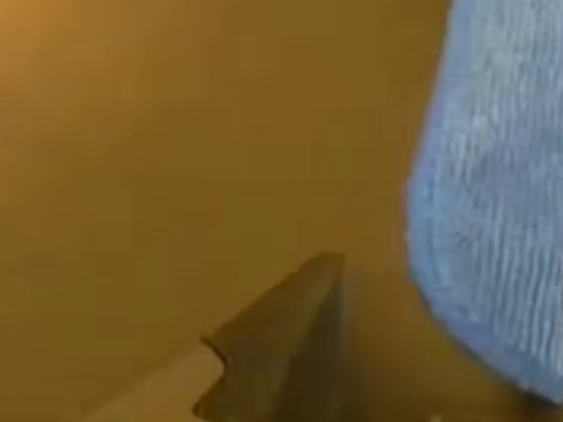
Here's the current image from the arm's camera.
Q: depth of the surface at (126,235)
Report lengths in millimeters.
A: ~140 mm
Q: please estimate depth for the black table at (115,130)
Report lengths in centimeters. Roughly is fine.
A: ~15 cm
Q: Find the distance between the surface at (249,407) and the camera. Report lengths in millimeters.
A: ~64 mm
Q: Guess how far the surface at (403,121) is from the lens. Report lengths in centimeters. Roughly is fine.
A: ~14 cm
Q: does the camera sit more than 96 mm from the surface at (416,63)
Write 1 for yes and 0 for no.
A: 1
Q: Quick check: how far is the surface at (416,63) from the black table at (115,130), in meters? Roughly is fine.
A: ~0.06 m
